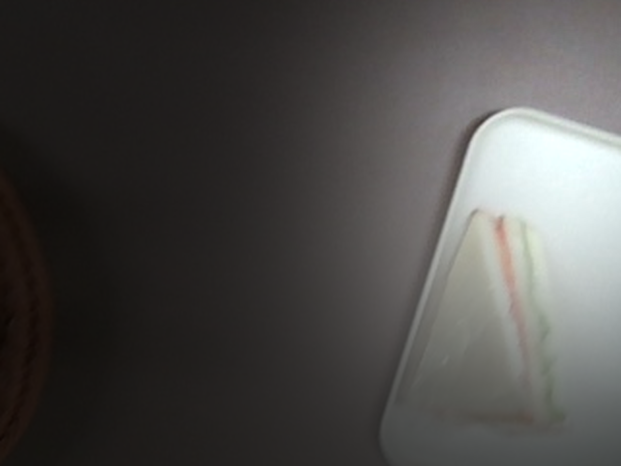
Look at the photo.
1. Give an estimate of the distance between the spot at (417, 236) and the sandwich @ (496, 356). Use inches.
4.0
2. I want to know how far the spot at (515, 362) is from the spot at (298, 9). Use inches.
11.2
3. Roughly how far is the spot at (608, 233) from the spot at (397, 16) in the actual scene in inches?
8.3
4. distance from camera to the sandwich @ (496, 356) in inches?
20.7
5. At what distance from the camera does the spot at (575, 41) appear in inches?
20.2
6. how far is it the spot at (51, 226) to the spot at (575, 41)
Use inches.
14.8
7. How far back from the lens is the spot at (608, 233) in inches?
20.9
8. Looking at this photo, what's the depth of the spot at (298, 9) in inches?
19.4
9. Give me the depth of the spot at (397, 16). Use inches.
19.7
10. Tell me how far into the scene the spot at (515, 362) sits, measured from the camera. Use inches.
20.8
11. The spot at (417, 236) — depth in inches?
20.4
